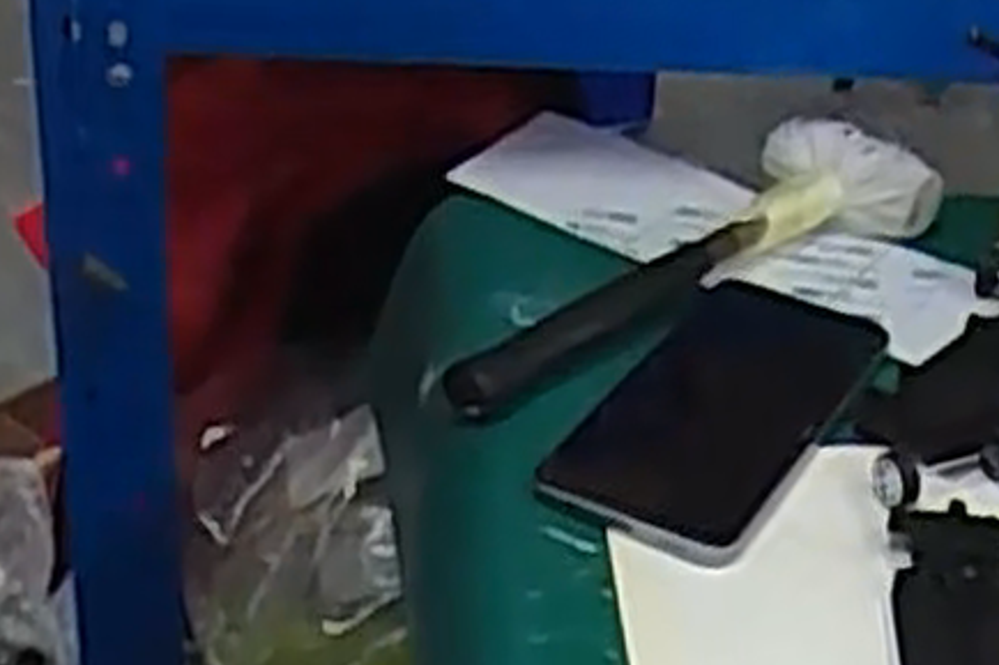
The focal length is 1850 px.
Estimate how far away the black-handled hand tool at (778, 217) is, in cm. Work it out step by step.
Edge pixels: (441, 377), (929, 167)
Physical size parallel to the image plane: about 21.1 cm
Apparent size = sqrt((929 - 441)^2 + (377 - 167)^2) = 531 px
Distance = focal length * physical size / apparent size = 1850 * 21.1 / 531 = 73.5 cm
